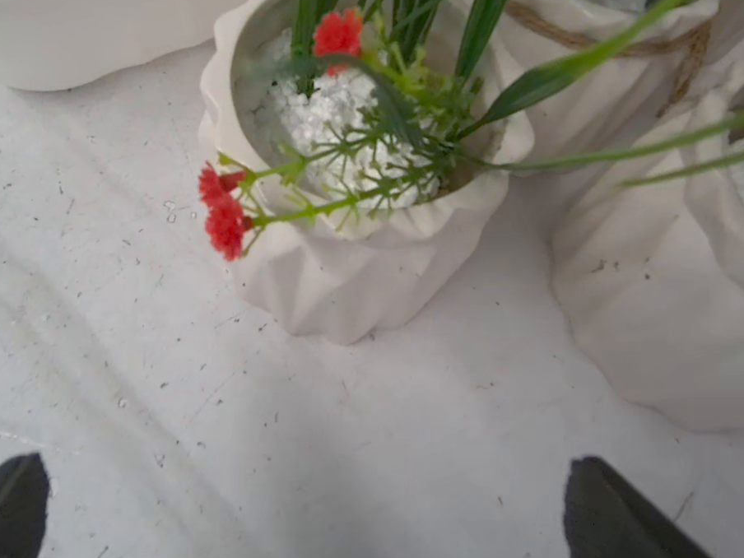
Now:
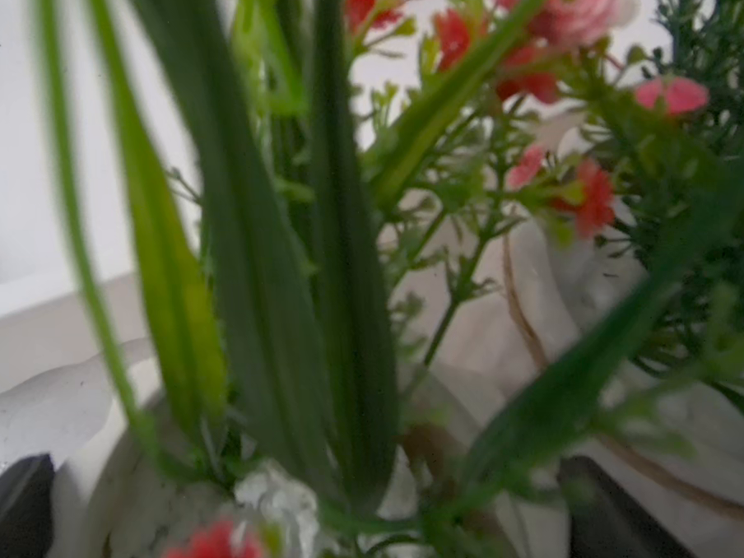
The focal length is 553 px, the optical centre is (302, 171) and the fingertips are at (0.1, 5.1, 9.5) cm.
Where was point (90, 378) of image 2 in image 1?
[147, 82]
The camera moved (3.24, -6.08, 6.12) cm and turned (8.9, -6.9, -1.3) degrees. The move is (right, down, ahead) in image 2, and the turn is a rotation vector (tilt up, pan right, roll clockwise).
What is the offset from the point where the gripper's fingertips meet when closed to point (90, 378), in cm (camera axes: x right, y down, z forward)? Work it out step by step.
Match in image 1: (147, 82)
Lens distortion: small, but non-square pixels can throw off triangulation
Depth by eye ≈ 17.9 cm
Right of the camera ≈ -6.8 cm
Down from the camera ≈ 6.2 cm
From the fingertips = (right, down, depth) - fingertips = (-6.8, 6.2, 17.9) - (0.1, 5.1, 9.5) = (-6.9, 1.1, 8.4) cm
Between the fingers? no
